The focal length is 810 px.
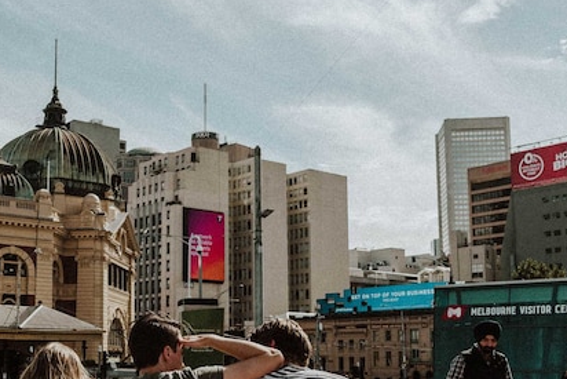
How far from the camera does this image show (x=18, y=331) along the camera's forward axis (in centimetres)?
5246

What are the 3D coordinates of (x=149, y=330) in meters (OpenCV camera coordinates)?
(-0.75, 0.79, 4.45)

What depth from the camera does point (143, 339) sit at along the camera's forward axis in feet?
14.6

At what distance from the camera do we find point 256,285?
24890mm

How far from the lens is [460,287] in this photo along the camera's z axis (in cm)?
2502

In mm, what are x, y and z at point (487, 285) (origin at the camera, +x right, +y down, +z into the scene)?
(5862, 2851, 24476)

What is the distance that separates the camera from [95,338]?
65399 mm

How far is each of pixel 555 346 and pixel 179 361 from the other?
68.5ft

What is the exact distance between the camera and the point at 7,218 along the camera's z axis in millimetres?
66884

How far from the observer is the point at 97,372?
1805 inches

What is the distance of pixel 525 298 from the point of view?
2408cm

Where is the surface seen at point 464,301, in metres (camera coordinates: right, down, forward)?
(5.27, 3.34, 24.73)

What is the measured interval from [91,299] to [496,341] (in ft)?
212

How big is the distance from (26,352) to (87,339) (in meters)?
8.16

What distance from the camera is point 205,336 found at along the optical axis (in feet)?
15.5

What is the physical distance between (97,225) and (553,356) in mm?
54973
